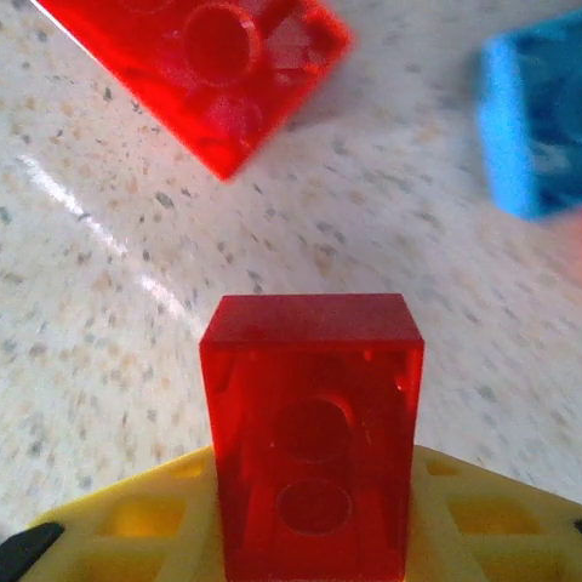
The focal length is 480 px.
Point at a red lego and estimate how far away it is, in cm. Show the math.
Position in the image: (313, 375)
Edge pixels: (213, 439), (412, 437)
Apparent size = sqrt((412 - 213)^2 + (439 - 437)^2) = 199 px
Actual size ≈ 3.0 cm
Distance from the camera = focal length * actual size / apparent size = 480 * 3.0 / 199 = 7.2 cm
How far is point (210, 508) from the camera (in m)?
0.07
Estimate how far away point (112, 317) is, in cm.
11.7
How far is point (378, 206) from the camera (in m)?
0.11
